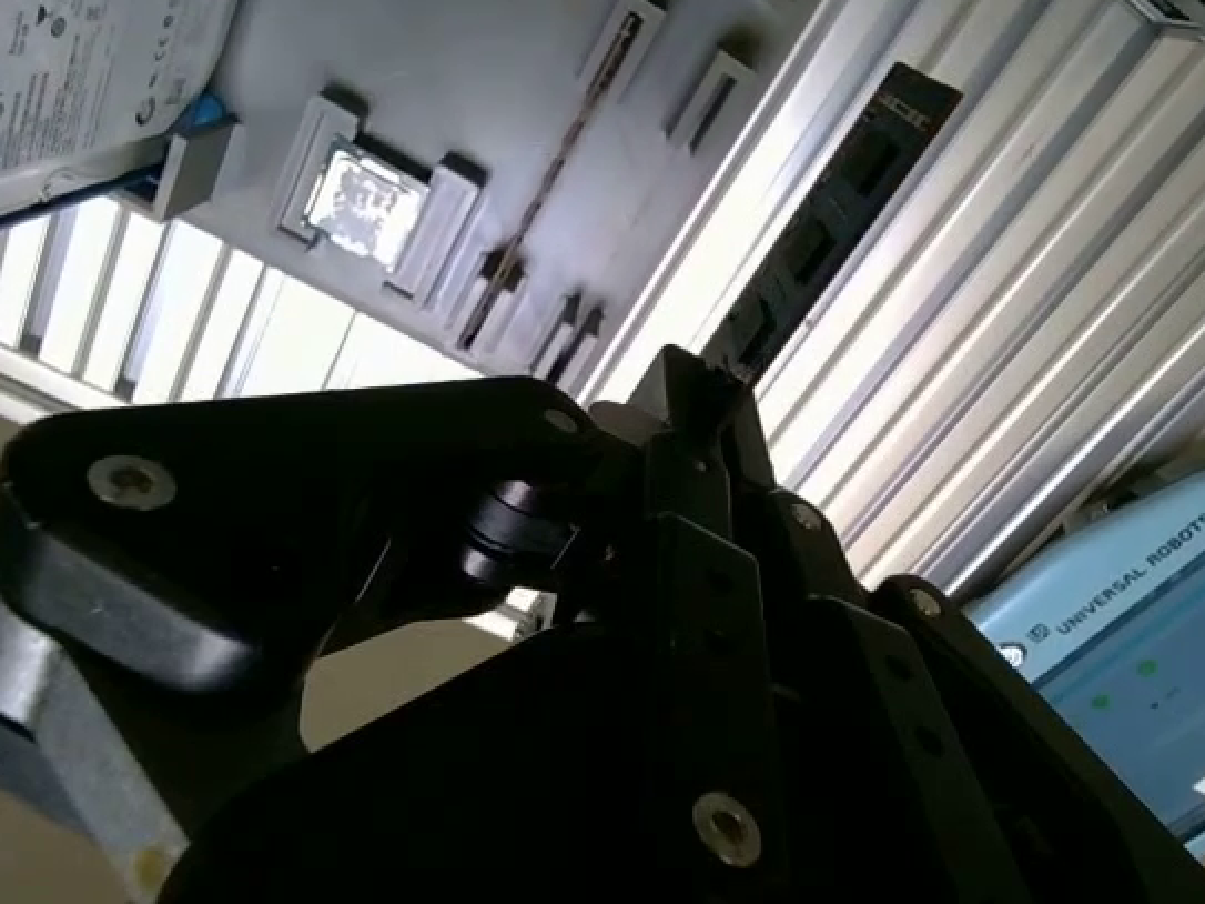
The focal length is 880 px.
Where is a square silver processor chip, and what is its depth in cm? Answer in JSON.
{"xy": [362, 207], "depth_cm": 32.2}
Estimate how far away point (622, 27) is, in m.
0.287
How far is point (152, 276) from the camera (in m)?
0.351
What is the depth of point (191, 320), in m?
0.361
